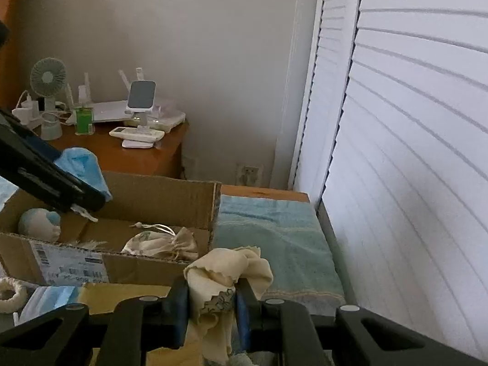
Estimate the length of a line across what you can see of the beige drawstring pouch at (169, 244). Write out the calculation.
True size ≈ 7.4 cm
Edges: (125, 244), (196, 244)
Apparent size = 196 - 125 = 71 px
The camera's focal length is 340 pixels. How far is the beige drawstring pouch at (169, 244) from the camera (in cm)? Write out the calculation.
Depth = focal length × true size / apparent size = 340 × 7.4 / 71 = 35.4 cm
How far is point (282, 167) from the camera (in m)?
1.06
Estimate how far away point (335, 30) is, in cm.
63.5
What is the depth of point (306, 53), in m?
0.87
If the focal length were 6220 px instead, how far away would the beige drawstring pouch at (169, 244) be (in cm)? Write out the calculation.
Depth = focal length × true size / apparent size = 6220 × 7.4 / 71 = 648.3 cm
